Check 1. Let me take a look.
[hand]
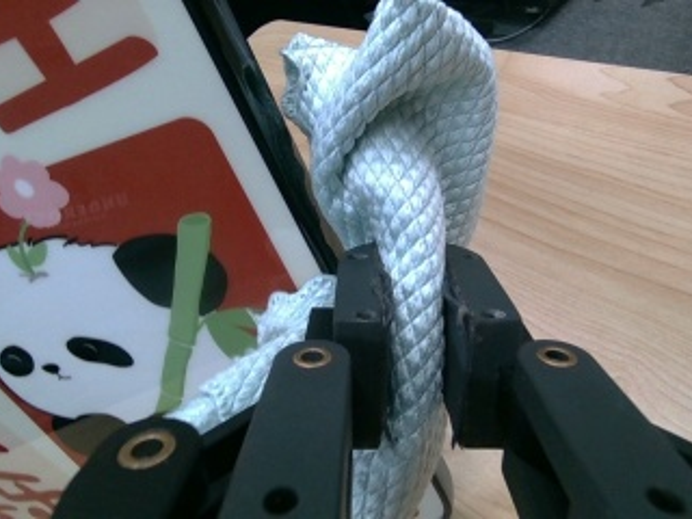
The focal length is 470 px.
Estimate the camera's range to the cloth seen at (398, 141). around 3.6 in
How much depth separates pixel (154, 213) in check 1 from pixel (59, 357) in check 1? around 1.7 in
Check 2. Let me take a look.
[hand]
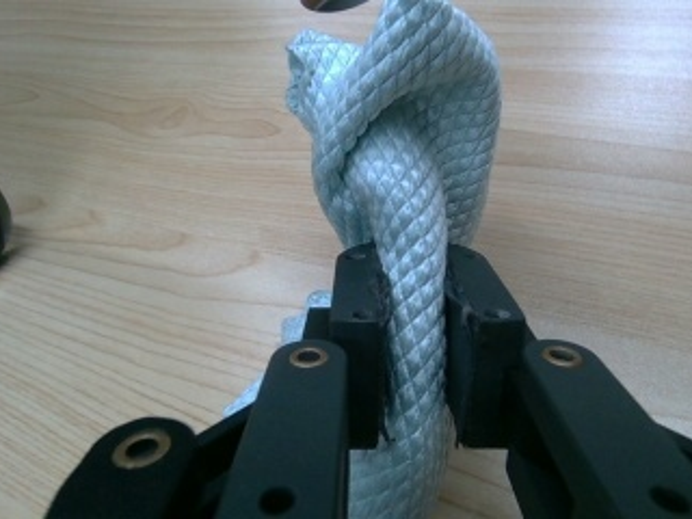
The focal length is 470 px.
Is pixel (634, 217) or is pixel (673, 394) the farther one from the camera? pixel (634, 217)
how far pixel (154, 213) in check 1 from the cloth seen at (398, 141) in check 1 around 2.5 in
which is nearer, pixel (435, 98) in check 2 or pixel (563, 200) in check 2 pixel (435, 98) in check 2
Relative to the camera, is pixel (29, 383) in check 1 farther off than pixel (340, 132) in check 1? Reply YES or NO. YES
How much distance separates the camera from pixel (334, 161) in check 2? around 3.7 in
